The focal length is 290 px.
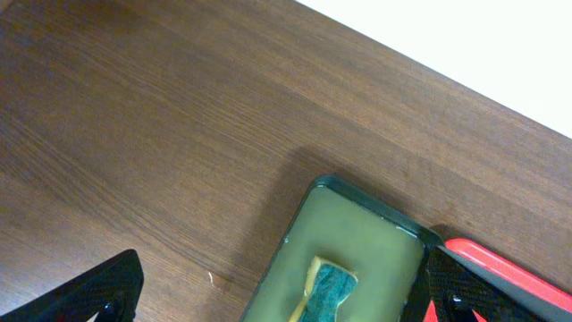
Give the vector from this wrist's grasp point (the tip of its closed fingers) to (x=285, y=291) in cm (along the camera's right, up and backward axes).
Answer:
(-0.1, -12.4, -25.9)

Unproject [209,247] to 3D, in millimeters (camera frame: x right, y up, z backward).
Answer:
(-96, -106, -361)

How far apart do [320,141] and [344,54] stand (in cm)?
15.3

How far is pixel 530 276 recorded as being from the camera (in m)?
0.38

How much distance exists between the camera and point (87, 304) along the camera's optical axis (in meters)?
0.07

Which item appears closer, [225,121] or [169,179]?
[169,179]

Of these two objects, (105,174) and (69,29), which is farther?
(69,29)

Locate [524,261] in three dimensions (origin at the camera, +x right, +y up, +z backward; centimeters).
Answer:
(33.4, -14.0, -40.4)

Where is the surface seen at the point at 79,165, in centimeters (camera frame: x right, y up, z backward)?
(-26.5, -0.4, -36.7)

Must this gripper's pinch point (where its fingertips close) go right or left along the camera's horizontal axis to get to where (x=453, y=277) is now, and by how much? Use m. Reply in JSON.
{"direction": "right", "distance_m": 0.048}

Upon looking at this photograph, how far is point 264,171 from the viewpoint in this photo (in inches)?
15.47

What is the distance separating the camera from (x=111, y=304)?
0.264 feet

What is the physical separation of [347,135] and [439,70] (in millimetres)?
198

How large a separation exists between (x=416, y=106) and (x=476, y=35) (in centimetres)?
11.8

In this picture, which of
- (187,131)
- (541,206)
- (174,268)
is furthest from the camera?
(541,206)

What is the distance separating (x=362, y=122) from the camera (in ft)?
1.41

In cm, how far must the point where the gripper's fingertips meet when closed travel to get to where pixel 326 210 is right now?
29.5

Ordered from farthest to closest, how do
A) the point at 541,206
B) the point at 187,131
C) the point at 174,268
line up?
the point at 541,206 > the point at 187,131 > the point at 174,268

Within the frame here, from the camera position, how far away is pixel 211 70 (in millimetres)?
422

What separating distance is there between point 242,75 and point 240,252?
24.8 centimetres

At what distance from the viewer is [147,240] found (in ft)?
1.16

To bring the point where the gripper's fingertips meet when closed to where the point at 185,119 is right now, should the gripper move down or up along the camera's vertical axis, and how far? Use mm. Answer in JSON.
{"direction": "up", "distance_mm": 92}

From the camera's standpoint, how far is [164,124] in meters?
0.39

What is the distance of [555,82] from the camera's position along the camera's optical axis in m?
0.39

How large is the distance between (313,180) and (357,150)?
0.264 ft

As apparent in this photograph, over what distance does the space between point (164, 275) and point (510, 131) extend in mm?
546

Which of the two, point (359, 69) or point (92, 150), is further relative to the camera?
point (359, 69)
